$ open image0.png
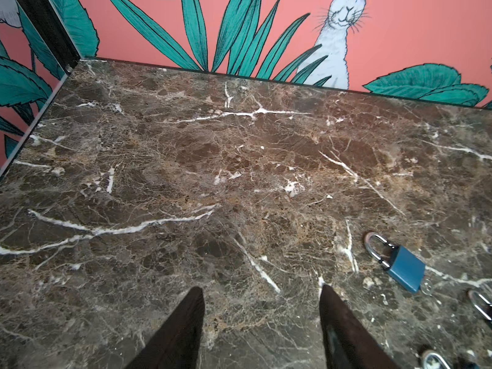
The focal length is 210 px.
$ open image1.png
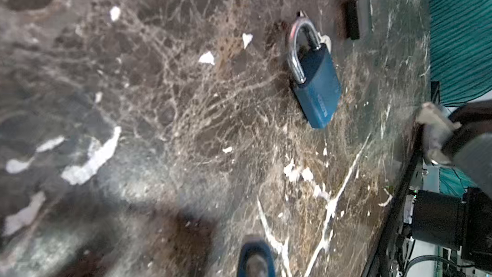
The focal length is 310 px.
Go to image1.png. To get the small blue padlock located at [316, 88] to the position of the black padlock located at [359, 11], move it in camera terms 4 centimetres right, 6 centimetres up and 5 centimetres forward.
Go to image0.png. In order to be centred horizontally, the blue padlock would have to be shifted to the left.
